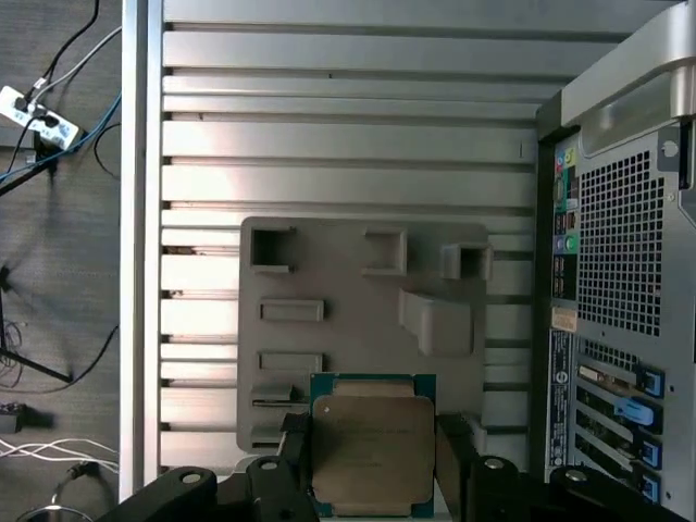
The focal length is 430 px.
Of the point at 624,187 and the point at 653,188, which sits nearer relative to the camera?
the point at 653,188

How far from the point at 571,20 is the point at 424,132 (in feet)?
0.545

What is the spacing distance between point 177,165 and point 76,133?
1017mm

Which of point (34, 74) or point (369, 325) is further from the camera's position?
point (34, 74)

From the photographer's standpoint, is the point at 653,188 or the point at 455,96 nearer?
the point at 653,188

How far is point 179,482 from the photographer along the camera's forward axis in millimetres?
96

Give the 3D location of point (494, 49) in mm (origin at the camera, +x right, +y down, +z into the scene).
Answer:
(131, -194, 381)

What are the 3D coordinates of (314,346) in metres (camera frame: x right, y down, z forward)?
(-0.029, 0.070, 0.377)

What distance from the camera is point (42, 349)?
1.194 m

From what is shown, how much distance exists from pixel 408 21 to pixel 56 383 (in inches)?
51.87

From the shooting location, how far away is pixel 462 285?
14.95 inches

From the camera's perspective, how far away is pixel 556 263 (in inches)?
14.28

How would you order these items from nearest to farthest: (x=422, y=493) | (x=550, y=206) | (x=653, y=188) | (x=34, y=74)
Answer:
1. (x=422, y=493)
2. (x=653, y=188)
3. (x=550, y=206)
4. (x=34, y=74)

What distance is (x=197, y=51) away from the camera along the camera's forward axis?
37.7 centimetres

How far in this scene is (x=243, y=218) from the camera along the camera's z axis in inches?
15.02

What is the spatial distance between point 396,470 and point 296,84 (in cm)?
33.4

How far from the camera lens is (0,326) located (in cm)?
118.4

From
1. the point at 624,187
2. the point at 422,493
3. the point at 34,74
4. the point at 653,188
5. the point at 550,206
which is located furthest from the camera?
the point at 34,74

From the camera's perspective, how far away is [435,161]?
1.258 ft

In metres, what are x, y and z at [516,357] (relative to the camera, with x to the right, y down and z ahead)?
(0.152, 0.082, 0.387)

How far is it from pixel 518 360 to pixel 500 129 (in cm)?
20.8

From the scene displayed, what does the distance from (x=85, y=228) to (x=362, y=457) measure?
1.286m

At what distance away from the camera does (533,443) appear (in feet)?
1.240
